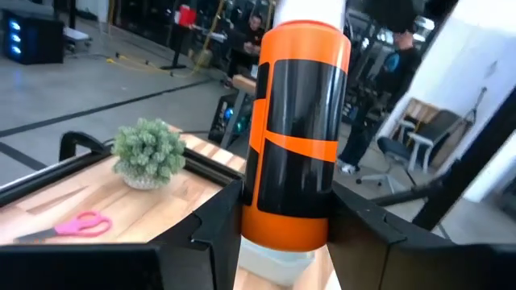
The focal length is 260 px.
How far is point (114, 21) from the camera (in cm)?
507.1
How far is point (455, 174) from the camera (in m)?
0.517
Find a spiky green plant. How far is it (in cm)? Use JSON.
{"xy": [149, 146], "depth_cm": 49.8}
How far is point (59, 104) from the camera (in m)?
2.414
